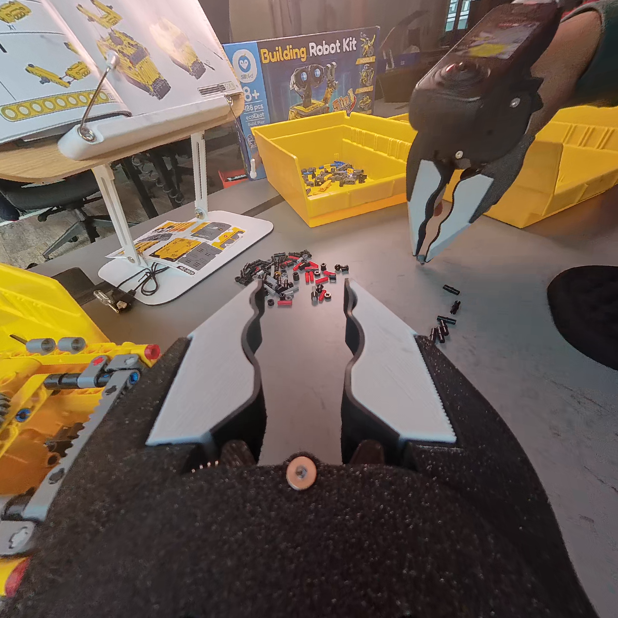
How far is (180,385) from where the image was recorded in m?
0.075

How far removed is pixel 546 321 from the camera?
9.21 inches

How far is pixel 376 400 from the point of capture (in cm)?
7.1

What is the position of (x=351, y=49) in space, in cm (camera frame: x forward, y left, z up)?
(51.8, -8.5, 51.9)

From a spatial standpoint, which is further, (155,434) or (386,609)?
(155,434)

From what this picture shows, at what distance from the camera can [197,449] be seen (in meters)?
0.060

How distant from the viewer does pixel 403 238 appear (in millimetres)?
359

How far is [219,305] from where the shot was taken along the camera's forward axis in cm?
29.4

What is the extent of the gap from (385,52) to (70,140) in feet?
3.882

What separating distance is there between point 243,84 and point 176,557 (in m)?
0.646

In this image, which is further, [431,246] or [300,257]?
[300,257]

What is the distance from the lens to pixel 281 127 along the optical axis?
53.4 cm

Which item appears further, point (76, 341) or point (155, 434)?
point (76, 341)

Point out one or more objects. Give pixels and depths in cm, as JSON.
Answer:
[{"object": "white stand", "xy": [220, 261], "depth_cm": 35.4}]

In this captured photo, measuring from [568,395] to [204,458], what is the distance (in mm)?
246

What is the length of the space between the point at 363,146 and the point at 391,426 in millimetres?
593

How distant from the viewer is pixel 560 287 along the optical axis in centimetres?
24.3

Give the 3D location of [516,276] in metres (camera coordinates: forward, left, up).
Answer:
(0.281, -0.225, 0.036)
